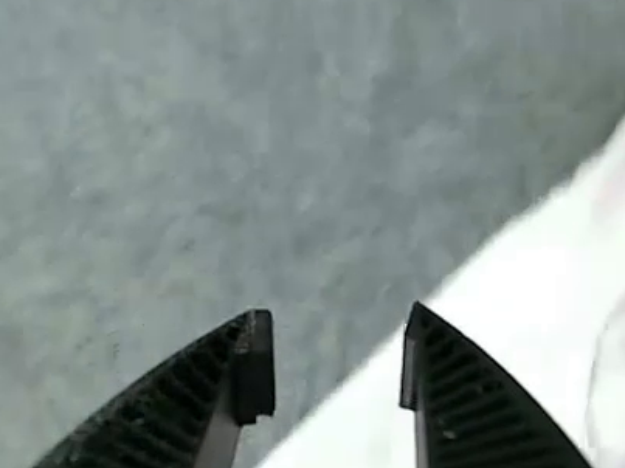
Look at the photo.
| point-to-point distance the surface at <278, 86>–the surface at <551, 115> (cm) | 10.0 |
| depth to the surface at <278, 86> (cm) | 26.1 |
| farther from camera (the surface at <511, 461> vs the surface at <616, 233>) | surface at <616, 233> |
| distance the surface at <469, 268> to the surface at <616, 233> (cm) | 5.3 |
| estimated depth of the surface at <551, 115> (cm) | 25.4 |
